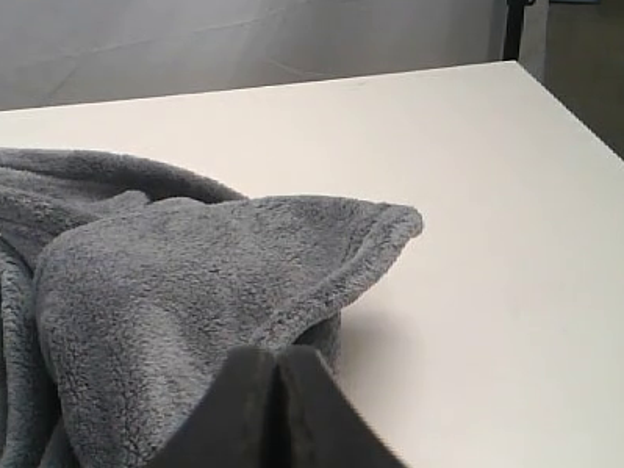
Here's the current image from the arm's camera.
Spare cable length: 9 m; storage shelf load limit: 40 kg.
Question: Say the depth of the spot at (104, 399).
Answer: 28.3 centimetres

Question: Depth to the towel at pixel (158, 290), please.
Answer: 31.4 centimetres

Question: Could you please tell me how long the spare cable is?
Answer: 9 m

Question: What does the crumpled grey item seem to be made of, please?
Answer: Soft, fluffy fabric

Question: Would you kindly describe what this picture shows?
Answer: A crumpled piece of grey cloth lies on a pale flat surface, with part of a dark gripper visible at the bottom edge.

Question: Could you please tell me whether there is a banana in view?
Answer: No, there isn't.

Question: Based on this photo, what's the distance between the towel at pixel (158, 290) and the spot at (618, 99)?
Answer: 219.0 centimetres

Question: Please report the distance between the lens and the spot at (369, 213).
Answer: 36.5 centimetres

